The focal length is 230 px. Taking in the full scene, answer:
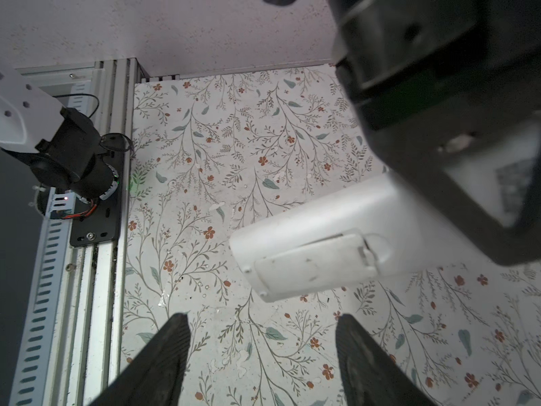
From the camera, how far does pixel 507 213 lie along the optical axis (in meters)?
0.088

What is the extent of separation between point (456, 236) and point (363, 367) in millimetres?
64

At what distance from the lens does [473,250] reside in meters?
0.098

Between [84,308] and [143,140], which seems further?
[143,140]

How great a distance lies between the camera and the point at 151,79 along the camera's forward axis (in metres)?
0.525

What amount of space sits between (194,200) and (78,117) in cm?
19.0

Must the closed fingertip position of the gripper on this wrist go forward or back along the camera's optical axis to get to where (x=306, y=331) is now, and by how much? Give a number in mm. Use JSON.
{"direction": "forward", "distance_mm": 241}

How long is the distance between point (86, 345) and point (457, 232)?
16.91 inches

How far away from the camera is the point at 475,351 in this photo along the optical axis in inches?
13.59

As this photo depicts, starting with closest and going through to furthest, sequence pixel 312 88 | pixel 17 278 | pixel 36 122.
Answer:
pixel 36 122 < pixel 17 278 < pixel 312 88

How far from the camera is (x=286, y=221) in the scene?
0.120 meters

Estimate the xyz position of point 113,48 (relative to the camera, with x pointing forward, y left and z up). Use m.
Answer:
(0.494, 0.357, 0.329)

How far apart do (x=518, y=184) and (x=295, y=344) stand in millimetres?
318

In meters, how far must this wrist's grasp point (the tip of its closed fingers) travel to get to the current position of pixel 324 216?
0.053

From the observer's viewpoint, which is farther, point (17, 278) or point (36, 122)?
point (17, 278)

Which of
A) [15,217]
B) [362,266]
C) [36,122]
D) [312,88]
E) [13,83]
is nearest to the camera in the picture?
[362,266]

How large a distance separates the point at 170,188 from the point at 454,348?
0.505m

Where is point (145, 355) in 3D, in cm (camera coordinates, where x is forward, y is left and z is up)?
(6.9, 3.8, -4.4)

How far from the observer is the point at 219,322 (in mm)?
331

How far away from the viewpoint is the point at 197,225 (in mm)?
382

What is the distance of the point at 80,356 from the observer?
0.989 feet

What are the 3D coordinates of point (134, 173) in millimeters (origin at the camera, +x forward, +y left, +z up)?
(410, 252, 52)

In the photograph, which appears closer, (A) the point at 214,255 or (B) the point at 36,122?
(B) the point at 36,122

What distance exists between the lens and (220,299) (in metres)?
0.343

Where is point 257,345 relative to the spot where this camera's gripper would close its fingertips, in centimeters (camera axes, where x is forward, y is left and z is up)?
(22.9, 1.5, -14.0)

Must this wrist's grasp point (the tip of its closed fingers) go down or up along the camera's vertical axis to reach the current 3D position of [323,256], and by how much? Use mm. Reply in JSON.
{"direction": "up", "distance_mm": 23}

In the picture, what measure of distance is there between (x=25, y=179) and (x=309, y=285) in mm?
537
